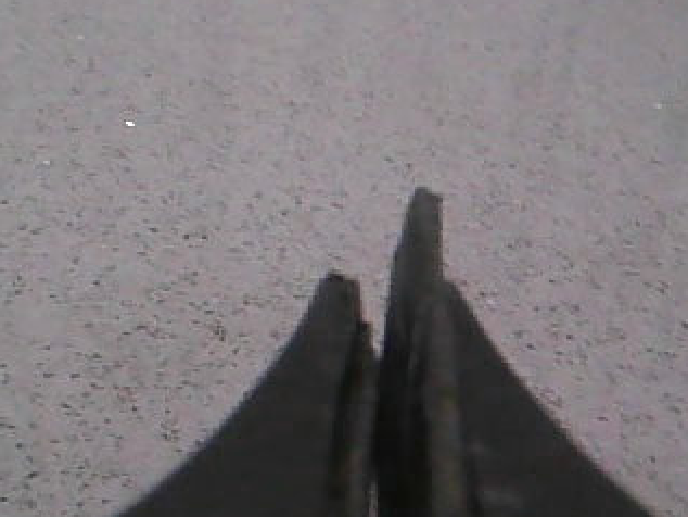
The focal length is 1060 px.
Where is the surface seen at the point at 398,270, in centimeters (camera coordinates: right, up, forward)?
(0.7, -0.1, 13.1)

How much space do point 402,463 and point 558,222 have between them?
1.256 feet

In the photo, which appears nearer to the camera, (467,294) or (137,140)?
(467,294)

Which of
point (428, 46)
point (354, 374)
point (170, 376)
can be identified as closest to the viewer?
point (354, 374)

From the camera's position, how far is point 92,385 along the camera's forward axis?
371 mm

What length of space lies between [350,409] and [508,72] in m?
0.527

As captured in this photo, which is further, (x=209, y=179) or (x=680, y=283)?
(x=209, y=179)

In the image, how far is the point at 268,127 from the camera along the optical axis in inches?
20.86

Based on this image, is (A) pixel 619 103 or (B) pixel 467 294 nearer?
(B) pixel 467 294

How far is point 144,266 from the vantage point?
1.402 ft

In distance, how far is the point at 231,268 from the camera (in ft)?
1.409

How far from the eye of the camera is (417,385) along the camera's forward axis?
10.2 cm

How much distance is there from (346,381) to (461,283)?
331 millimetres

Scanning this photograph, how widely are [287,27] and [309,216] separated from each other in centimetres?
21.1

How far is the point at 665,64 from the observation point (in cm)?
62.8

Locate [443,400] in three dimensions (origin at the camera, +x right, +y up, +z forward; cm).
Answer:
(0.9, -1.2, 9.3)

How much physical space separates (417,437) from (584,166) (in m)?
0.439

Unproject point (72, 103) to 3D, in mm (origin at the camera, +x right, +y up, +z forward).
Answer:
(-136, 78, 535)

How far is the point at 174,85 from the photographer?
22.00 inches

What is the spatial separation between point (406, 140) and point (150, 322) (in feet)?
0.597

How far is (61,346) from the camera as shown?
1.268 feet

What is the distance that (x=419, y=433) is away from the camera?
3.76 inches

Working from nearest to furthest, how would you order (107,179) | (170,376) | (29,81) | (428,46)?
1. (170,376)
2. (107,179)
3. (29,81)
4. (428,46)
